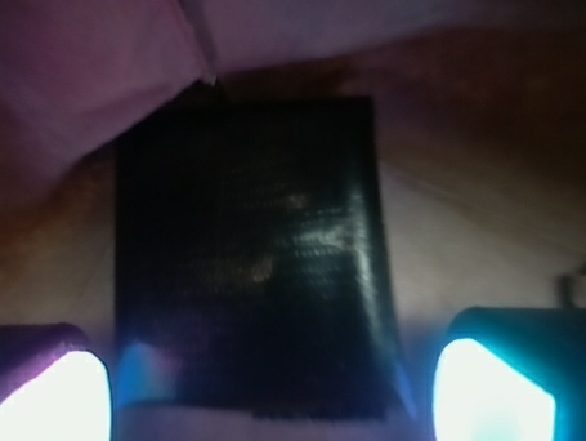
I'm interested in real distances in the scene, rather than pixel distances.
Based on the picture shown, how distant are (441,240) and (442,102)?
1.07 inches

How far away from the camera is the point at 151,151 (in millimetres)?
77

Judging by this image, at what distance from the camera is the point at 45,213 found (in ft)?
0.262

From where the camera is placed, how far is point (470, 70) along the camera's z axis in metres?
0.082

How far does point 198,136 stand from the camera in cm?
7.7

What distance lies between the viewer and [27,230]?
0.258ft

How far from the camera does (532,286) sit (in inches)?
3.36

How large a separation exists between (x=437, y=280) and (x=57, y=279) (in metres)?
0.076

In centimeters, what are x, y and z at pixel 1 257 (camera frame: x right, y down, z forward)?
(-5.7, 0.7, 7.7)

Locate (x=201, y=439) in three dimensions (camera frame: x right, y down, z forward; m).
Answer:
(-0.017, 0.041, 0.079)

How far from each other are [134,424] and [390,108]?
0.080m

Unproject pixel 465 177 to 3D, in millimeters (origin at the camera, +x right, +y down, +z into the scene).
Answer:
(35, -9, 88)

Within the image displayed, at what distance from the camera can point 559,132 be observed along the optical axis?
8.6 cm

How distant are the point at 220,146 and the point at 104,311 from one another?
41mm

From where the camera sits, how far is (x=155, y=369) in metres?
0.070

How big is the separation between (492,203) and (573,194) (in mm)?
17

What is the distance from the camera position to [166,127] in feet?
0.253
